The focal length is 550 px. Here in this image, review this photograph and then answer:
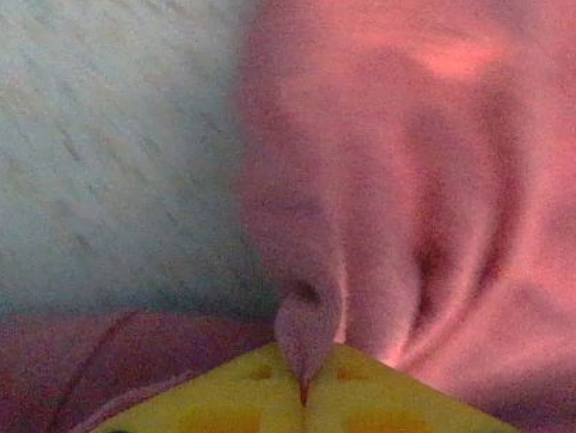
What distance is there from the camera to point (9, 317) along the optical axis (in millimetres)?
126

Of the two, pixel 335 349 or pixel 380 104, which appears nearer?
pixel 335 349

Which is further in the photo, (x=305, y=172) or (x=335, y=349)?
(x=305, y=172)

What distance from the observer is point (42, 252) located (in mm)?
124

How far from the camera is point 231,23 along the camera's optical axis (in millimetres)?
117

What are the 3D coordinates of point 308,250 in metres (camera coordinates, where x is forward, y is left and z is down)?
(0.116, -0.004, 0.007)

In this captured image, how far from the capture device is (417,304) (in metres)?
0.12

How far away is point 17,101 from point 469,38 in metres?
0.10

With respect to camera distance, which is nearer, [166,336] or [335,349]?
[335,349]

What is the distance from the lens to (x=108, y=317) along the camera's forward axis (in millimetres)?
124

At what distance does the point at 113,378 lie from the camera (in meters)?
0.12

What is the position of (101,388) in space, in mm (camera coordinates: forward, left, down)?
(118, 39, 36)

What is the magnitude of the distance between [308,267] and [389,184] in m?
0.03

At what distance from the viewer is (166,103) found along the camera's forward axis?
120 mm

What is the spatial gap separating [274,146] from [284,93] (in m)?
0.01

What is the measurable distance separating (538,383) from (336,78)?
0.09 metres

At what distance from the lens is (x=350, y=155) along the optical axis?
0.12m

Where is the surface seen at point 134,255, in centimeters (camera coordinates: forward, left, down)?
(12.6, 3.5, 0.9)

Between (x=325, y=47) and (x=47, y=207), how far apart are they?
71 millimetres

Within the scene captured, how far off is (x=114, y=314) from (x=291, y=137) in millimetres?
56

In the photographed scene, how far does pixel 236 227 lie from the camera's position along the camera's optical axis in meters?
0.13
